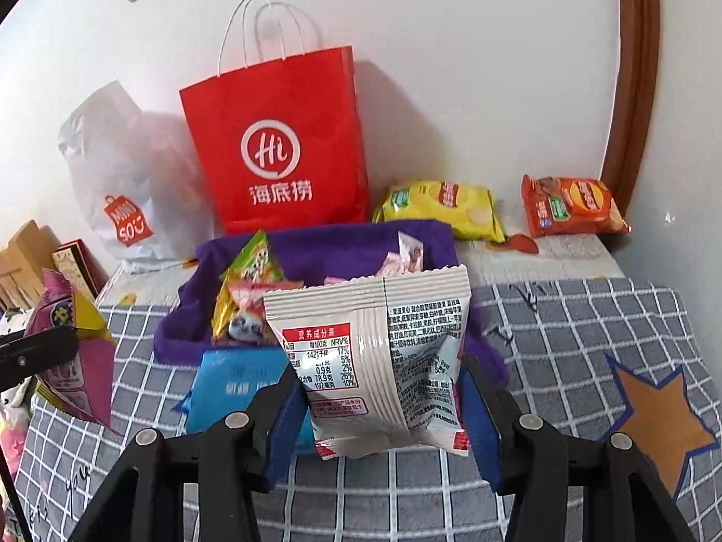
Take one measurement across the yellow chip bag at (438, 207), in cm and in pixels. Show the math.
True span ~ 16.4 cm
Opposite edges: (384, 201), (494, 215)
Span in the image = sqrt((494 - 384)**2 + (215 - 201)**2) = 111 px
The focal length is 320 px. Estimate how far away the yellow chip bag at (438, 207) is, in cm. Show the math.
Distance = focal length * true span / span in the image = 320 * 16.4 / 111 = 47.3 cm
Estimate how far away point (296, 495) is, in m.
0.212
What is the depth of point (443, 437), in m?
0.104
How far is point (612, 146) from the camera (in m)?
0.453
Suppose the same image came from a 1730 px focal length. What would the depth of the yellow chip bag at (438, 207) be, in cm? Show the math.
Distance = focal length * true span / span in the image = 1730 * 16.4 / 111 = 255.6 cm
